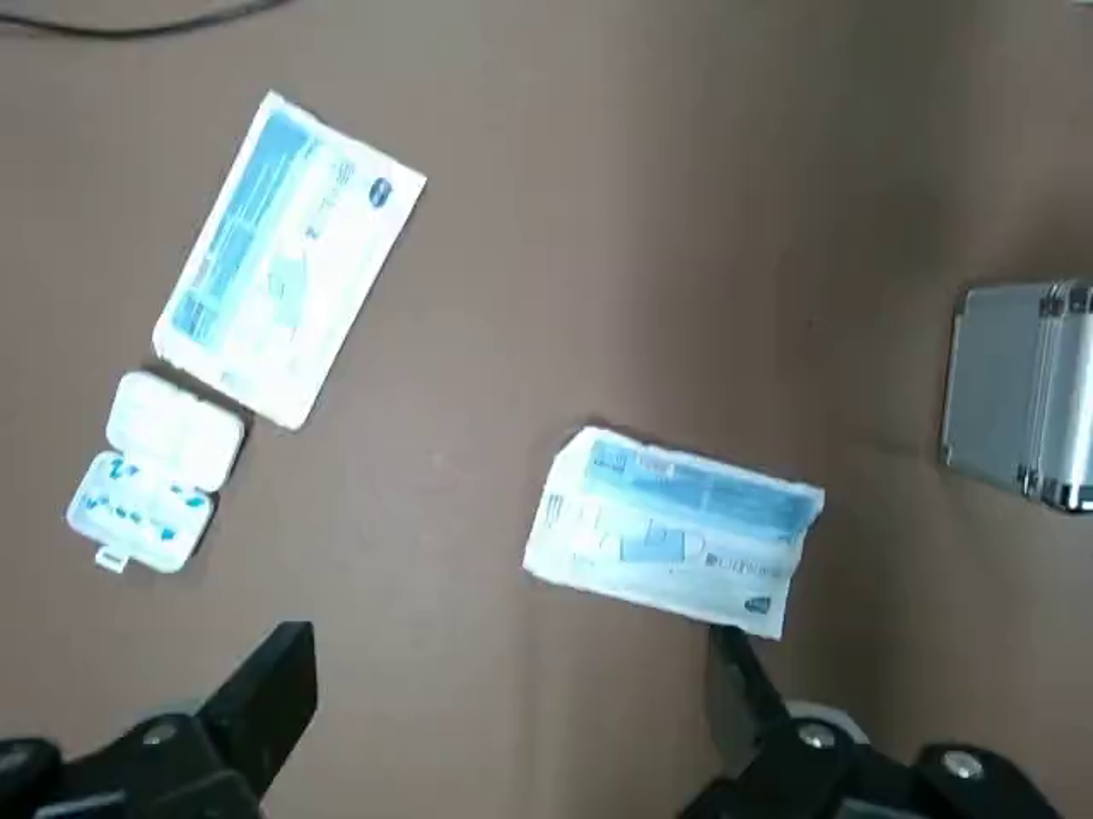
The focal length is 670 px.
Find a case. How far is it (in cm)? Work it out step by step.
Pixel: (1018, 401)
Opposite edges: (1017, 285), (1017, 492)
Span in pixels = 492 − 285 = 207 px
Real span ≈ 15.5 cm
Distance = focal length × real span / span in pixels = 670 × 15.5 / 207 = 50.2 cm
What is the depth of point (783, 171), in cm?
55.7
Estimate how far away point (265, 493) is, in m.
0.593
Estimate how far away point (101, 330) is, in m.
0.574
